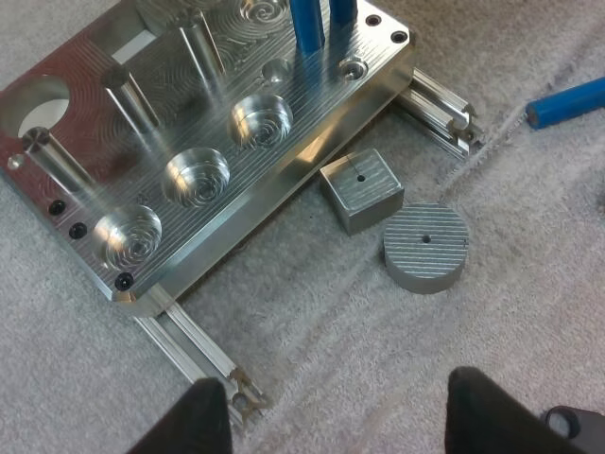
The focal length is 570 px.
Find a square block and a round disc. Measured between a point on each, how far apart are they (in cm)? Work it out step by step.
Square block: at (361, 192), depth ≈ 35.5 cm
Round disc: at (425, 246), depth ≈ 33.6 cm
Gap in the image plane ≈ 4.9 cm
Depth gap = 35.5 - 33.6 = 1.9 cm
Distance = √(gap in the image plane² + depth gap²) = √(4.9² + 1.9²) = 5.3 cm
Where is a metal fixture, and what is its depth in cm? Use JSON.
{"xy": [321, 95], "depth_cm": 35.4}
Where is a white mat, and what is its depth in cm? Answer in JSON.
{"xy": [529, 313], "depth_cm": 34.1}
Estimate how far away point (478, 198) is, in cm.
37.6
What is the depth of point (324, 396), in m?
0.335
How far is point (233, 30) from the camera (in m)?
0.384
